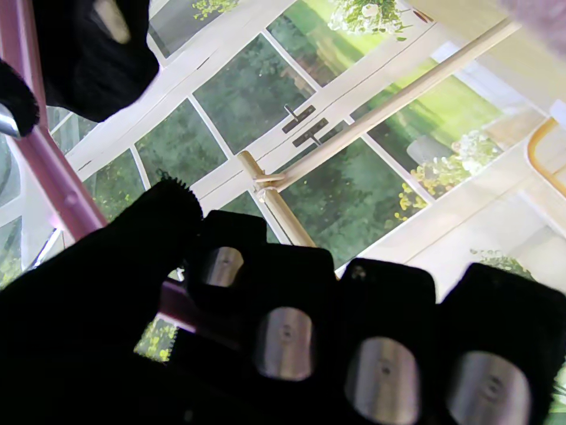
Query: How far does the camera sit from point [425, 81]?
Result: About 321 mm from the camera.
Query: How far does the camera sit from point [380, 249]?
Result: About 496 mm from the camera.
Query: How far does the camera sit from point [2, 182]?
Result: About 766 mm from the camera.
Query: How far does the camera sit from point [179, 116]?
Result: About 682 mm from the camera.
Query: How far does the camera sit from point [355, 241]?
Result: About 505 mm from the camera.
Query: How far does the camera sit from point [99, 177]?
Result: About 690 mm from the camera.
